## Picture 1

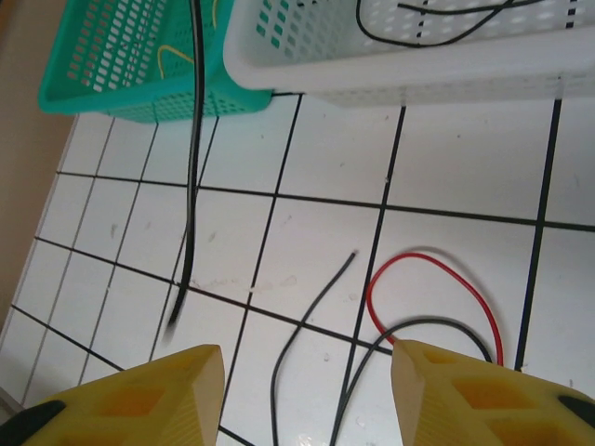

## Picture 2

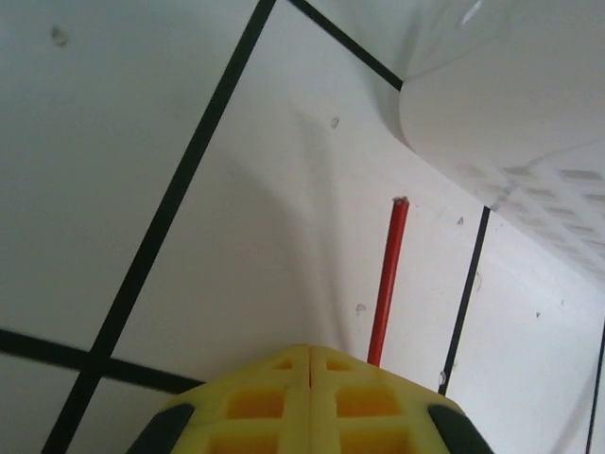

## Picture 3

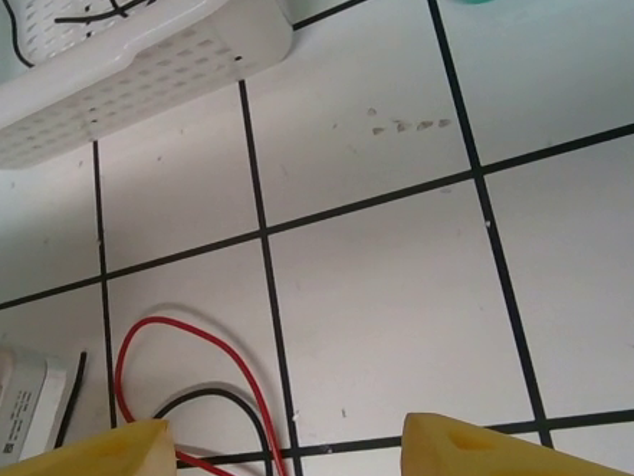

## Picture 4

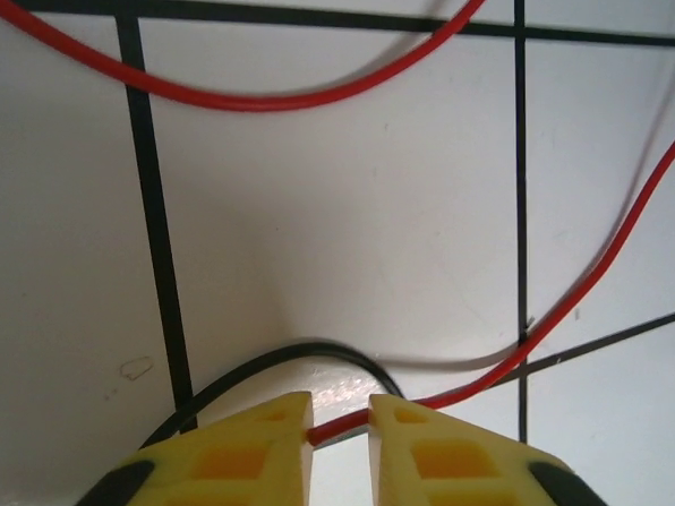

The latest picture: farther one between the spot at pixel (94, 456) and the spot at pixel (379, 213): The spot at pixel (379, 213).
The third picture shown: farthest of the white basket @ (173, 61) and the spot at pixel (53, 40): The spot at pixel (53, 40).
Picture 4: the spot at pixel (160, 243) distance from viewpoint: 91 millimetres.
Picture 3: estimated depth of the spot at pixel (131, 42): 184 millimetres.
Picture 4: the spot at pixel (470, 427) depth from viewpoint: 75 millimetres.
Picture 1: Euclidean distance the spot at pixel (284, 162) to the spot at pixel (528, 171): 190 millimetres.
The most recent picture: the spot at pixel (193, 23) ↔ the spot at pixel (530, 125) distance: 94 millimetres.
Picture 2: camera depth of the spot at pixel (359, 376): 74 millimetres.
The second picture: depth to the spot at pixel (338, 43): 106 millimetres.
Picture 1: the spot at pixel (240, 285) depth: 323 millimetres.
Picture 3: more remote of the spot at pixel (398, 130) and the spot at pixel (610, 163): The spot at pixel (398, 130).
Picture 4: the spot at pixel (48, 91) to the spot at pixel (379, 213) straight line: 73 millimetres.
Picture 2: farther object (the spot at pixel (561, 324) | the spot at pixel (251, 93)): The spot at pixel (561, 324).
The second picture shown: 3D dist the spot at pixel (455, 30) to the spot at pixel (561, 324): 133 millimetres.
